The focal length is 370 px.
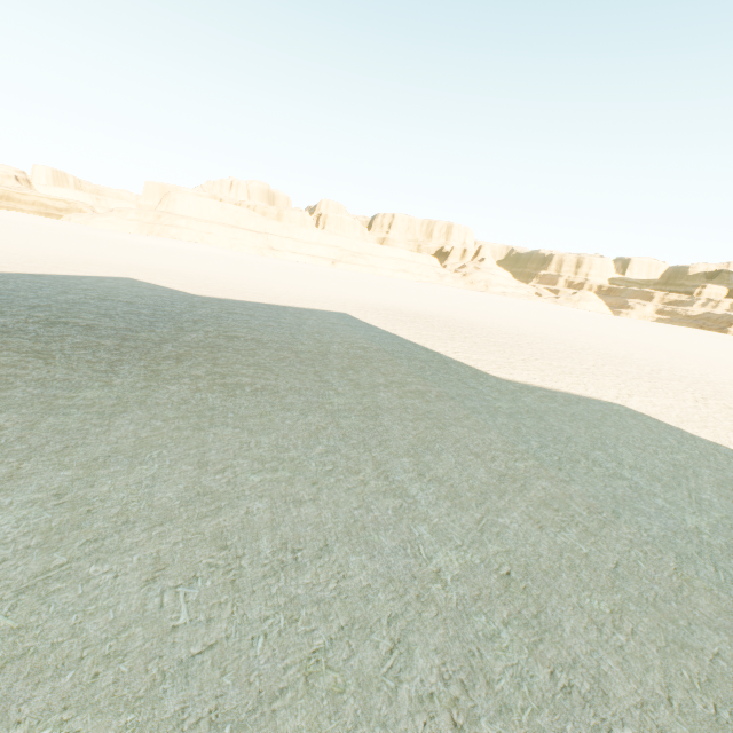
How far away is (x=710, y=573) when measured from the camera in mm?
3729

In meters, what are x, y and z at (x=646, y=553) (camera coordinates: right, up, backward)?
(2.95, -1.97, -3.86)

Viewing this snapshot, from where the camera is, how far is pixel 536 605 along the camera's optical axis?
9.79ft

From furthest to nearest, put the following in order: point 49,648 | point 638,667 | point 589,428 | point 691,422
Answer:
point 691,422, point 589,428, point 638,667, point 49,648

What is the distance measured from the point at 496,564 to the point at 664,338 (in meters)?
50.1

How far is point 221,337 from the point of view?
9.52 metres

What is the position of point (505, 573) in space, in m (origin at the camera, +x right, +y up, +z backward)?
(1.24, -1.84, -3.27)

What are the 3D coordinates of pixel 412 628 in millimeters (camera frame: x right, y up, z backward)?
(331, -1866, -2613)

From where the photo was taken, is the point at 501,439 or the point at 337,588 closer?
the point at 337,588

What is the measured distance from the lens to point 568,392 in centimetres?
1001

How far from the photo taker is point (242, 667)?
86.4 inches

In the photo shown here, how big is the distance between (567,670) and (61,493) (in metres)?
4.31

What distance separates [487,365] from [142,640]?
35.3 feet

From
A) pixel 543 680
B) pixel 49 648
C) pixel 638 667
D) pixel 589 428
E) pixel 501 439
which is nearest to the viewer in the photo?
pixel 49 648

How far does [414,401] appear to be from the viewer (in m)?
7.23

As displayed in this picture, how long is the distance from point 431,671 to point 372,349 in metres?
9.03

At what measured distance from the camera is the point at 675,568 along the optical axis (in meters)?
3.71

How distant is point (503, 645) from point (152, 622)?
7.81ft

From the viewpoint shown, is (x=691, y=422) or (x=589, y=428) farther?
(x=691, y=422)

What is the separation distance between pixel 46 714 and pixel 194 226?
80.6 meters

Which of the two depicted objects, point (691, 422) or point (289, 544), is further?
point (691, 422)

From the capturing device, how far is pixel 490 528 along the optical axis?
12.6 feet

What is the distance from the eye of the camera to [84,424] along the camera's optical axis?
4.46 m
